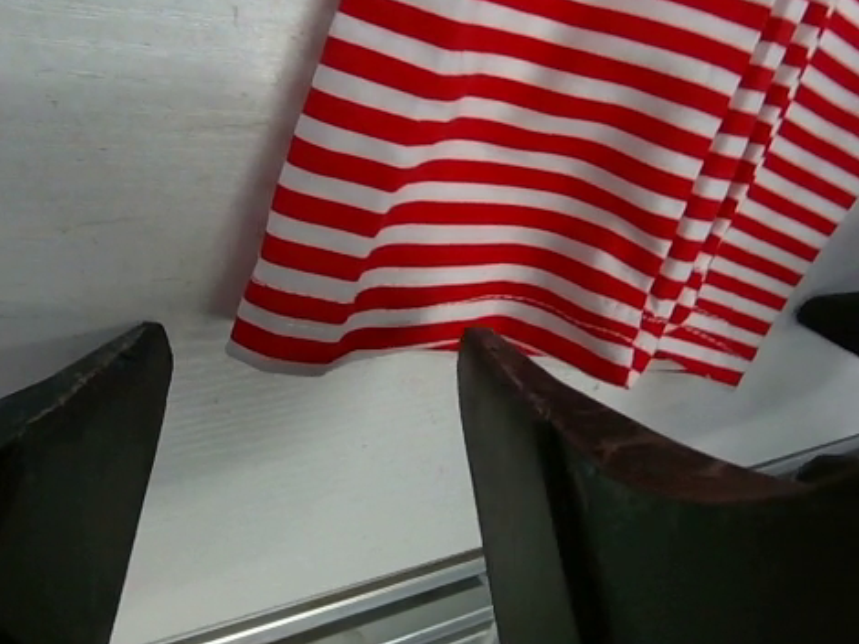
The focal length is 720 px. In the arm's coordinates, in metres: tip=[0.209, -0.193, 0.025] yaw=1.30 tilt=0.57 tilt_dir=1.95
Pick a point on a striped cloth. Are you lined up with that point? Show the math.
Striped cloth: pixel (622, 72)
Going straight down, the gripper lands at: (307, 342)
Gap right in the image ≈ 0.070 m
Gap up in the image ≈ 0.048 m
Image right, in the arm's axes = (cos(yaw), sin(yaw)) = (cos(1.30), sin(1.30)) = (0.267, 0.964)
Image up, in the arm's axes = (-sin(yaw), cos(yaw)) = (-0.964, 0.267)
Move = gap right * image right + gap up * image up = 0.070 * (0.267, 0.964) + 0.048 * (-0.964, 0.267) = (-0.028, 0.080) m
New position = tip + move = (0.209, -0.193) + (-0.028, 0.080) = (0.181, -0.113) m
Length of the move = sqrt((-0.028)^2 + 0.080^2) = 0.085 m
Lined up (within 0.02 m)? 0.085 >= 0.02, so no
